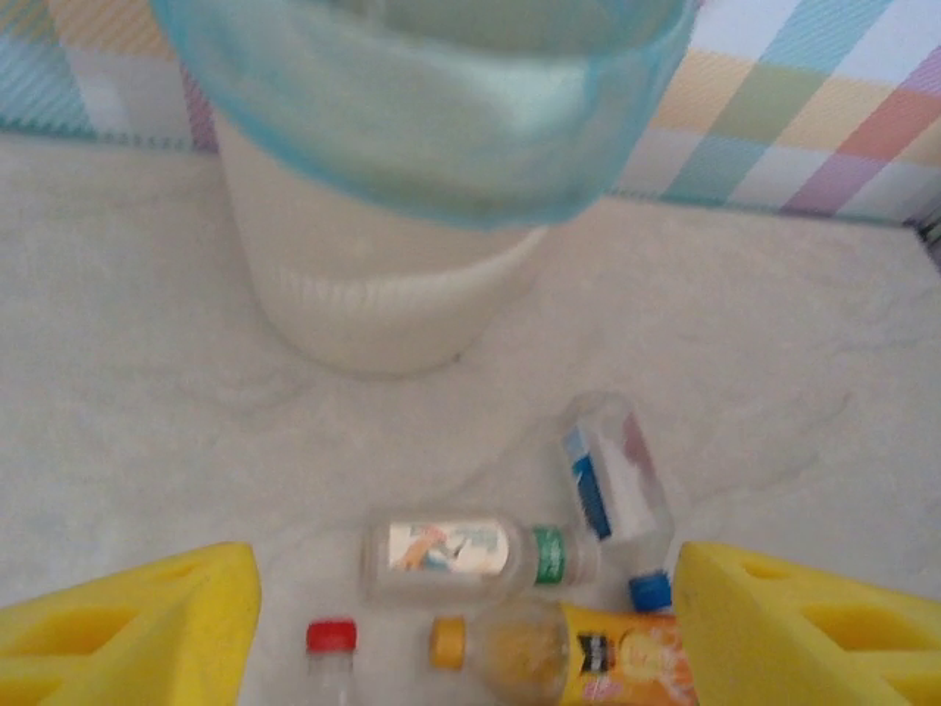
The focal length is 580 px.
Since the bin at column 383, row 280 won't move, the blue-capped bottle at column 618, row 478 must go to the left in the image to meet it.
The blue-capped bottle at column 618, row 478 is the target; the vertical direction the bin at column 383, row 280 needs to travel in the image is down.
